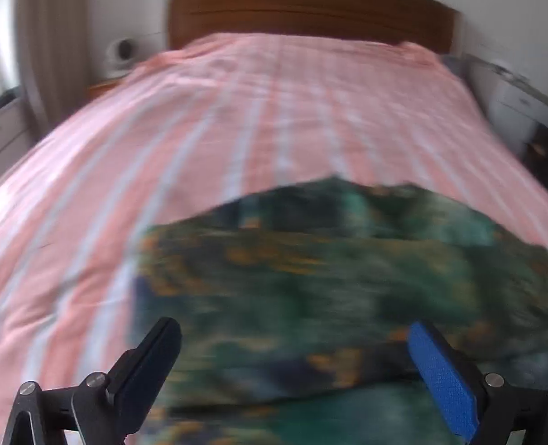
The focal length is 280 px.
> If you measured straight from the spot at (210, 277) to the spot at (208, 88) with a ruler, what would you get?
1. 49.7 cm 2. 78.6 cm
2. 78.6 cm
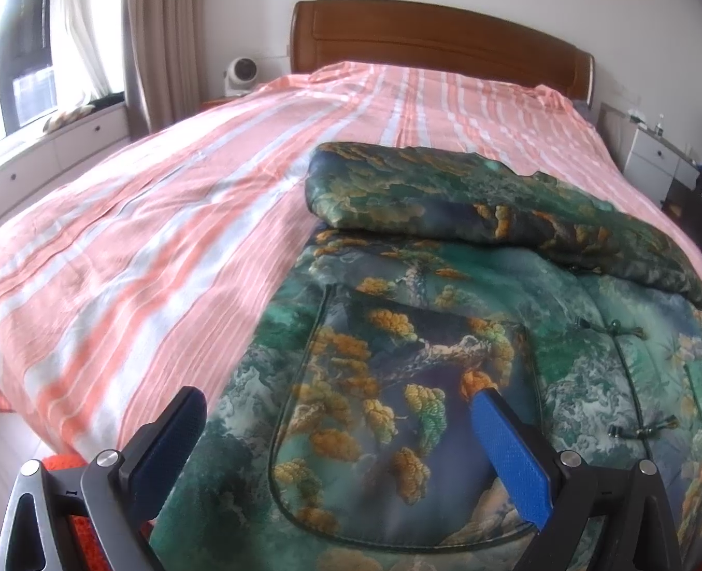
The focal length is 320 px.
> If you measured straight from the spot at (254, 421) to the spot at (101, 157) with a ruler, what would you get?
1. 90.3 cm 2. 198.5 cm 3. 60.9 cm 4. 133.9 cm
2. 198.5 cm
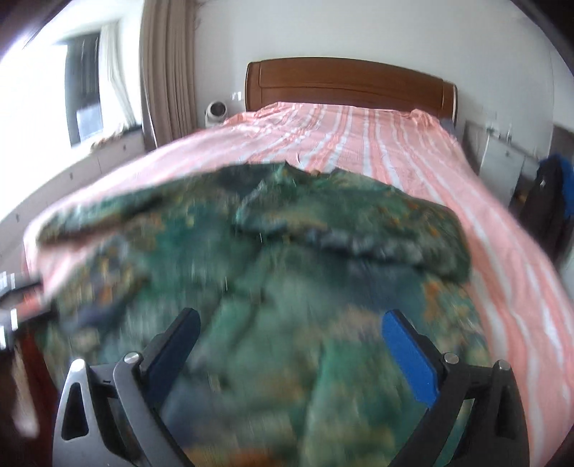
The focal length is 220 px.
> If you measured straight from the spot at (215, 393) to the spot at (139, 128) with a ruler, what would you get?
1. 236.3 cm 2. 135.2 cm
1. 236.3 cm
